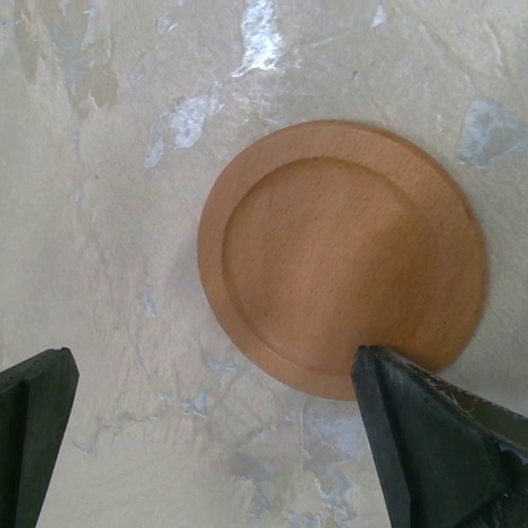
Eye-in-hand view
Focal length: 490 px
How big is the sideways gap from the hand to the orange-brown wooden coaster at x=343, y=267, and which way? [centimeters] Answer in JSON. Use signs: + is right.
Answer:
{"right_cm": 3.9}
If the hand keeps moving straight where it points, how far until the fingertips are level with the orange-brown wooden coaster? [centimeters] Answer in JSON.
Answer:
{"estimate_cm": 2.2}
